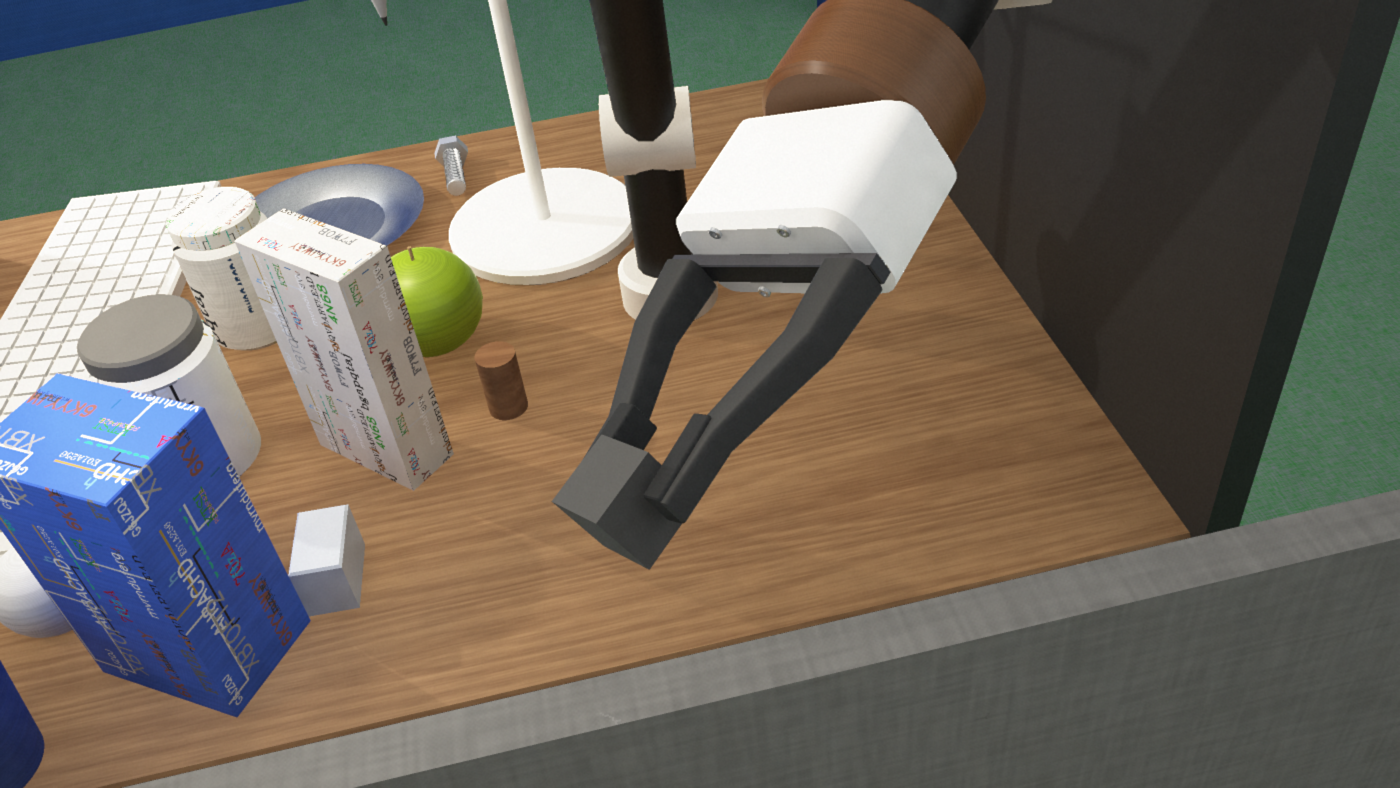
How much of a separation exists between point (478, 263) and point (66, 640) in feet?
1.246

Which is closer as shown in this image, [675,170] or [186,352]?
[186,352]

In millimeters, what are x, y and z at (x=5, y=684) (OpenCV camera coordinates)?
(-344, 144, 586)

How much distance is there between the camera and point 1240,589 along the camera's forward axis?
0.405m

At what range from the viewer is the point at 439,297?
0.794 m

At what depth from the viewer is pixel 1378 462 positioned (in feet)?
5.597

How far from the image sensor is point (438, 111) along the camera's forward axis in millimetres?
2778

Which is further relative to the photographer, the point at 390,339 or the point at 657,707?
the point at 390,339

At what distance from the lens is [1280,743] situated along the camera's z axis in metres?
0.486

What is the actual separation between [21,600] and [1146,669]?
571mm

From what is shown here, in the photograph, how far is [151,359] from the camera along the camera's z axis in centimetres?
68.2

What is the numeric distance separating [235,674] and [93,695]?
0.095 meters

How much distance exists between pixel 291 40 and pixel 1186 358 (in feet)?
9.886

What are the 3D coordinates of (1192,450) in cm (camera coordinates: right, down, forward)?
(26.6, 3.0, 63.9)

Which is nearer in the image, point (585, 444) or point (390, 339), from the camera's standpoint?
point (390, 339)

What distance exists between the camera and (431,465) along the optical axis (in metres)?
0.747

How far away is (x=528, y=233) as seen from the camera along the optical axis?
0.922 meters
